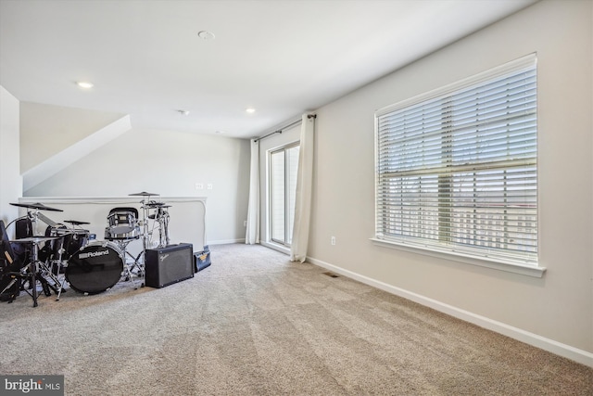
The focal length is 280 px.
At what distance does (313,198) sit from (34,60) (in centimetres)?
351

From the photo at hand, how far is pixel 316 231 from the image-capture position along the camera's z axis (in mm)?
4344

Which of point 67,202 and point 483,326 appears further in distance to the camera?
point 67,202

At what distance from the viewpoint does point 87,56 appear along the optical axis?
262cm

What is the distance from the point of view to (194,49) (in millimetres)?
2531

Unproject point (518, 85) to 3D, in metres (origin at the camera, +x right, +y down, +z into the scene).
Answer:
(1.59, -0.81, 2.03)

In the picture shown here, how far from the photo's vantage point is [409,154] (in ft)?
9.41

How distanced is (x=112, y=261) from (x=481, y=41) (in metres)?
4.04

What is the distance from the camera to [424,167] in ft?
8.88

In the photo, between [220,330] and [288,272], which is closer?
[220,330]

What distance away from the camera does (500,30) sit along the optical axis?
83.1 inches

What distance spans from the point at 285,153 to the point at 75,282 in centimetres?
379

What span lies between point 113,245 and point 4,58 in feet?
6.63

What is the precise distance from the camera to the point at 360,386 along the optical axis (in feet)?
5.03

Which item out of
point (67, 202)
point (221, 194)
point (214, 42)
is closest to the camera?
point (214, 42)

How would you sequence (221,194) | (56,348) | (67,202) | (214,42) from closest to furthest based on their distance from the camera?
(56,348)
(214,42)
(67,202)
(221,194)

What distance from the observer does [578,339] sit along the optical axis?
5.73ft

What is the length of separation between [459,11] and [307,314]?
262 centimetres

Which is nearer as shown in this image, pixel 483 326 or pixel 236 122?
pixel 483 326

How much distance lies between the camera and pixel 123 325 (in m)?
2.30

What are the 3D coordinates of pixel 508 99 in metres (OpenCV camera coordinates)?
(1.56, -0.73, 2.08)

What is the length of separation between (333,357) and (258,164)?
4.87m

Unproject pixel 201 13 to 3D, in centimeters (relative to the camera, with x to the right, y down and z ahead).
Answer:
(-68, -133, 203)
